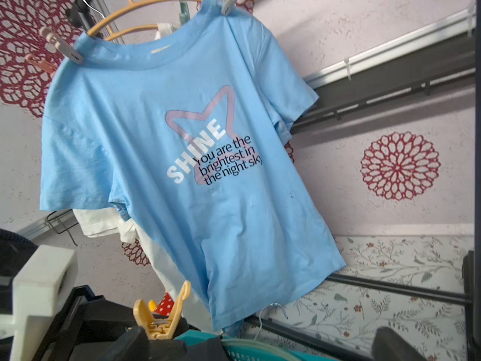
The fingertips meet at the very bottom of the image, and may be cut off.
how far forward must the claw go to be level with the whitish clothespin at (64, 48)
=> 0.323 m.
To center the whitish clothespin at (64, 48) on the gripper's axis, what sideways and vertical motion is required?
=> Move the gripper 0.279 m to the left and 0.123 m up.
